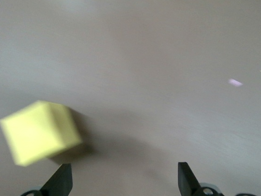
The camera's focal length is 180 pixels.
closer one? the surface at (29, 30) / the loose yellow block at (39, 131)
the loose yellow block at (39, 131)
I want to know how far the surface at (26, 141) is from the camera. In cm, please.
Close to 22.5 centimeters.
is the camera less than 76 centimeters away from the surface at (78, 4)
yes
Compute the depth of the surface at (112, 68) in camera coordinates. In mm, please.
The depth is 291 millimeters.
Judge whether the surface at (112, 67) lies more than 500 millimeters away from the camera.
no
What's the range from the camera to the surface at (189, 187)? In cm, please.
Close to 11.3 centimeters.
